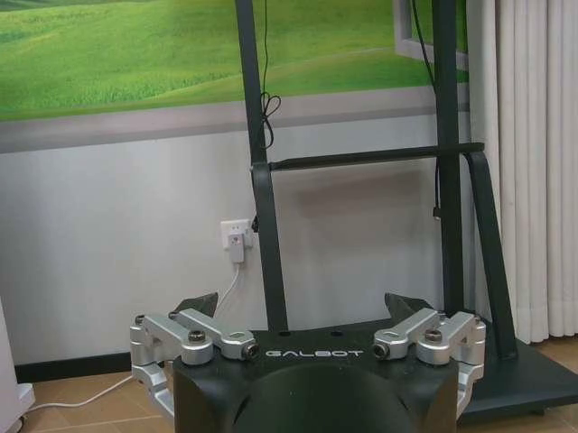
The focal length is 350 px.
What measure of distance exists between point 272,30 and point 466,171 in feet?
2.199

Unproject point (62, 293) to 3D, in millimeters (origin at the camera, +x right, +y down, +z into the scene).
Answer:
(-653, 221, 1031)

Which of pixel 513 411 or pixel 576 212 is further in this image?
pixel 576 212

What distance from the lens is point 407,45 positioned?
1009 mm

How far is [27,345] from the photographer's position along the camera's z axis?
3.423 ft

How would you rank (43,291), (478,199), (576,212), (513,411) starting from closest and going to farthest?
(513,411), (478,199), (576,212), (43,291)

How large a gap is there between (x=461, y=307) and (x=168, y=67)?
1068 millimetres

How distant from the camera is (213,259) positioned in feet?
3.436

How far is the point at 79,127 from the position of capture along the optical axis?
97.4cm

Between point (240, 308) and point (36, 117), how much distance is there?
78.4 centimetres

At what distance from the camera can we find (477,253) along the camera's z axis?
3.327 ft

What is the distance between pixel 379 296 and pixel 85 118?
1.003 m

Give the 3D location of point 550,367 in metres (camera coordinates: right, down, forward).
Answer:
(0.577, 0.323, 0.759)

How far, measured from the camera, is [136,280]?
104.1 centimetres

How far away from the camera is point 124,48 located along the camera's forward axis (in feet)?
3.137

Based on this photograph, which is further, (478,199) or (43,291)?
(43,291)

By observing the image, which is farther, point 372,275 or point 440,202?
point 372,275

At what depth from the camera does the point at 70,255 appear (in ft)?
3.341

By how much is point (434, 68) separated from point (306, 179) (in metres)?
0.456

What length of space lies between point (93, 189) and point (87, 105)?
23.2cm

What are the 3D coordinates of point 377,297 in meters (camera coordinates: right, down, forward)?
(0.287, 0.244, 1.095)

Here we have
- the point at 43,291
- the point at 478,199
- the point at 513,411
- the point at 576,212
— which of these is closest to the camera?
the point at 513,411

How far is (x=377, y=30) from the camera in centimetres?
99.7
